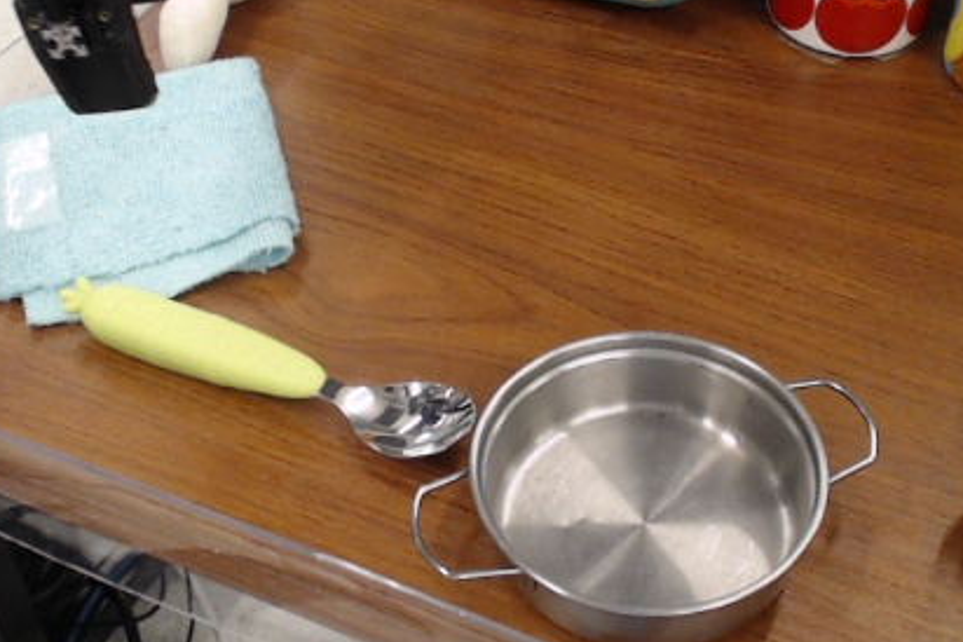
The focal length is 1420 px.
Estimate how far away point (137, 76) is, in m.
0.43
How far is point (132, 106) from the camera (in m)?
0.44
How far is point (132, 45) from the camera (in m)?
0.42
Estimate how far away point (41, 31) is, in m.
0.41
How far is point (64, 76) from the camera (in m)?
0.42
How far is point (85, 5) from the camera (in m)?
0.40
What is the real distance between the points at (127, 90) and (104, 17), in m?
0.03
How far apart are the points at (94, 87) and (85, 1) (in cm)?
3.9
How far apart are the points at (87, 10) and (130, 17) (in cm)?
1.6
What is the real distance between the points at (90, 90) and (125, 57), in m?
0.02
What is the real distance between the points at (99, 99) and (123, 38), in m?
0.03
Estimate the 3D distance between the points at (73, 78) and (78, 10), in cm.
3.5
